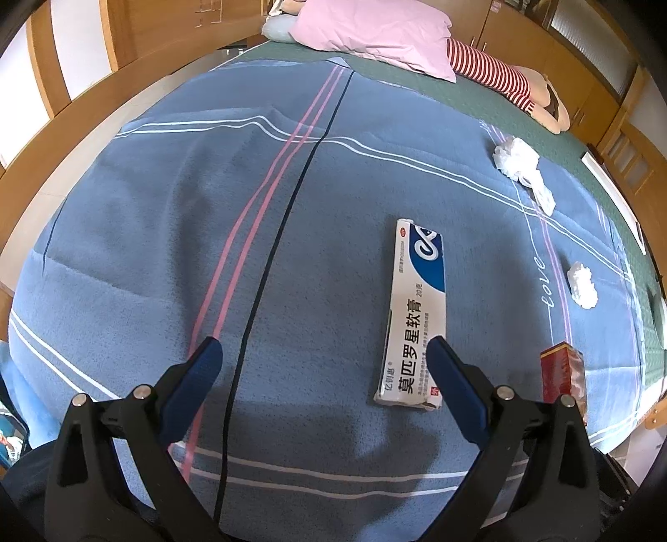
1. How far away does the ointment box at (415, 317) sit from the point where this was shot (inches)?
Approximately 6.0 inches
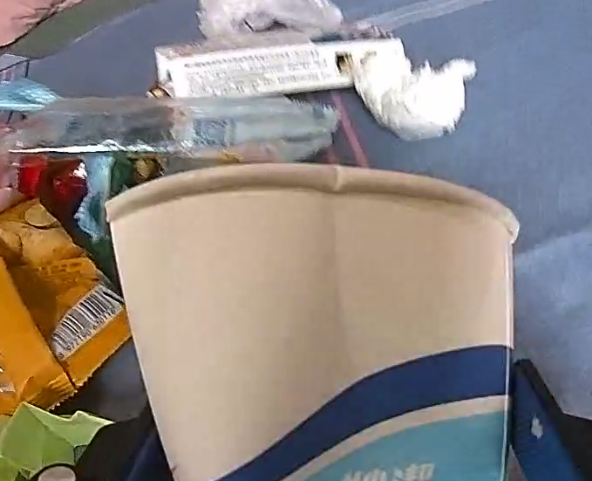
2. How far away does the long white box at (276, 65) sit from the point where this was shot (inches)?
Approximately 11.0 inches
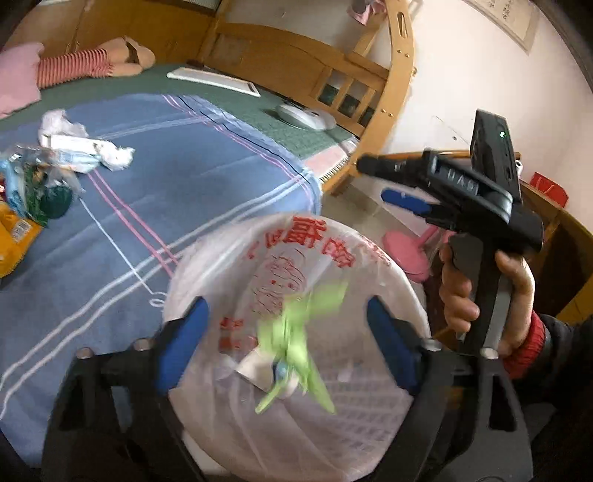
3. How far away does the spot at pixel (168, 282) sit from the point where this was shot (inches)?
Approximately 8.0 inches
